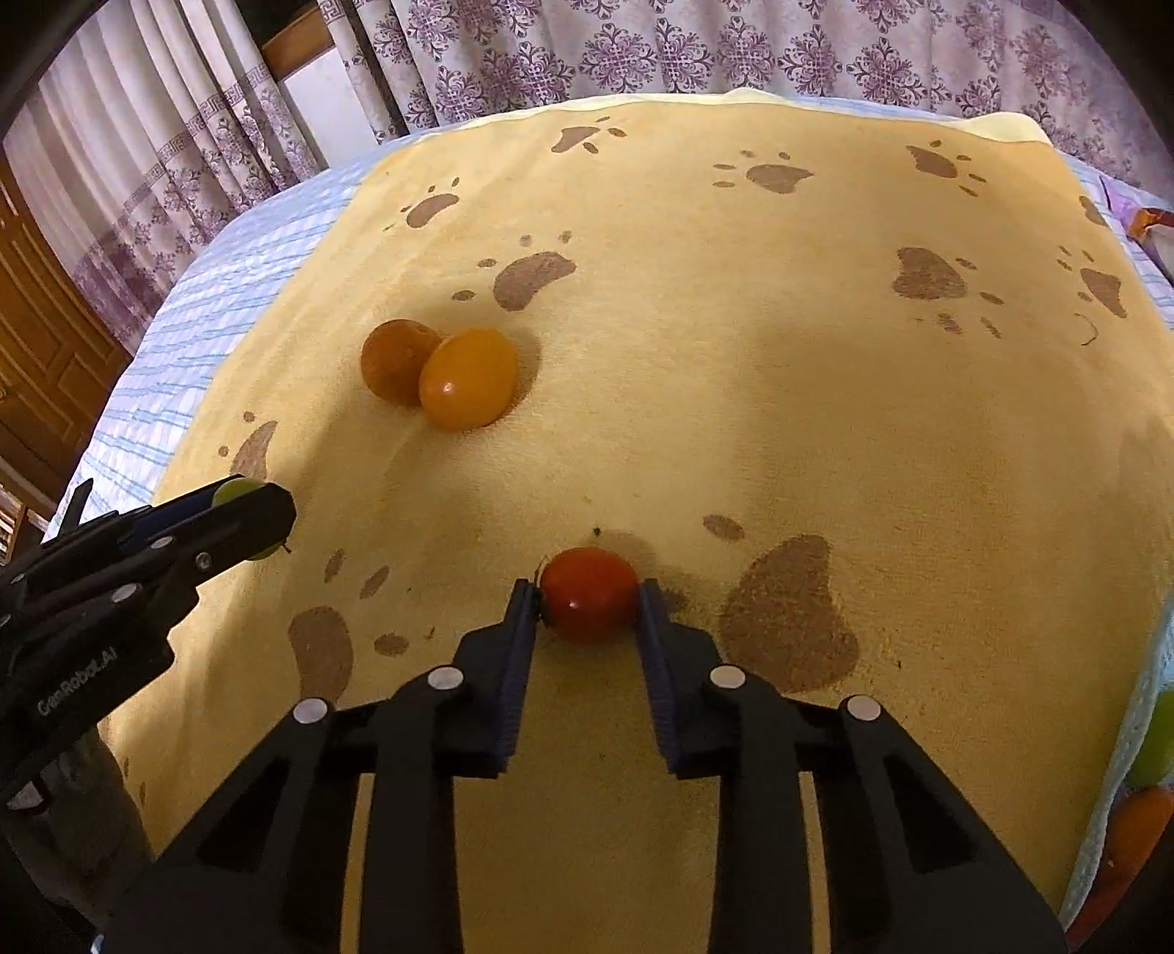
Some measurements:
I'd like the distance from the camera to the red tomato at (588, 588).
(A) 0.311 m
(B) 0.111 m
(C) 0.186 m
B
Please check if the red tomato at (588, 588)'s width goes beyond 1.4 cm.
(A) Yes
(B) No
A
